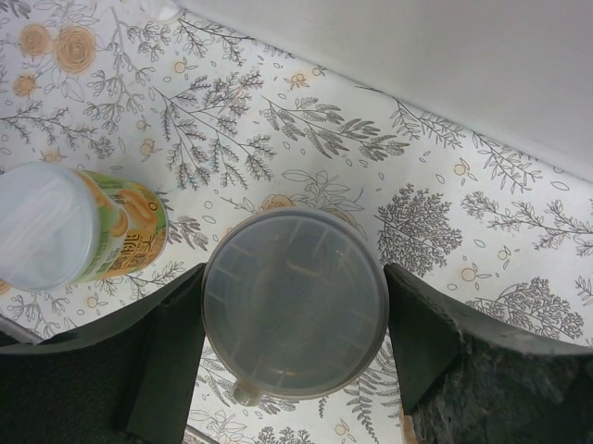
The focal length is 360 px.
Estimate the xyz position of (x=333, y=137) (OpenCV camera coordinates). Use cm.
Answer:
(2.4, -6.4, 26.1)

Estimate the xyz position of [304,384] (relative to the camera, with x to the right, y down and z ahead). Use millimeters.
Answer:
(1, 52, 118)

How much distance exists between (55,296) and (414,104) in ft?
1.054

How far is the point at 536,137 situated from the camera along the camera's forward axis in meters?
0.211

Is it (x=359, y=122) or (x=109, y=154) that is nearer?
(x=359, y=122)

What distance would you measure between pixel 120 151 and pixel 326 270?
24.1cm

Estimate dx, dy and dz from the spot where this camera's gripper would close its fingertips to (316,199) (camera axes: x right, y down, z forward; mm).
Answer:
(13, -38, 114)

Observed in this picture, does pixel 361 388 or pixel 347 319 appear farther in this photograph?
pixel 361 388

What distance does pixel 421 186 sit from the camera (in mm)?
251

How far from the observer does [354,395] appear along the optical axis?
25.8 centimetres

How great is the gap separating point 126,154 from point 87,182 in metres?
0.086

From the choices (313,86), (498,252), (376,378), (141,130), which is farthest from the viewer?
(141,130)

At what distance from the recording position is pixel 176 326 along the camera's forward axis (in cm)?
8.5

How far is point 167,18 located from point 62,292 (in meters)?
0.237

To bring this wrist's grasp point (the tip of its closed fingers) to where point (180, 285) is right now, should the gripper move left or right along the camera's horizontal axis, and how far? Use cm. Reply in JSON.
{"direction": "left", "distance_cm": 3.6}

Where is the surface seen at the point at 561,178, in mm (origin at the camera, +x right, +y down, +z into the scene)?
(173, -32, 236)

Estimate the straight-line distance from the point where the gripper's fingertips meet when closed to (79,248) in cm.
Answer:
13.4

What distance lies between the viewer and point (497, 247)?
243 millimetres

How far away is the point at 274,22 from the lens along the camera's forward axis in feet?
0.751

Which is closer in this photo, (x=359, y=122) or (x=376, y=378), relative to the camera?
(x=376, y=378)

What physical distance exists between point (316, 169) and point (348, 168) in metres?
0.023

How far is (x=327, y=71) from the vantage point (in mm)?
262

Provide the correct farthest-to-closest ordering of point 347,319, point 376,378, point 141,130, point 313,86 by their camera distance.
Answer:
point 141,130
point 313,86
point 347,319
point 376,378

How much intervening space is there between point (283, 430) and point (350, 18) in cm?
27.9

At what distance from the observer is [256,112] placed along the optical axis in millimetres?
271

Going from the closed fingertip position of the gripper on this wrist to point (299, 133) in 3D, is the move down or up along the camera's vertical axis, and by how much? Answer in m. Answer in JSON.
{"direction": "up", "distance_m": 0.086}

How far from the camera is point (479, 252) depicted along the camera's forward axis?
0.245 metres
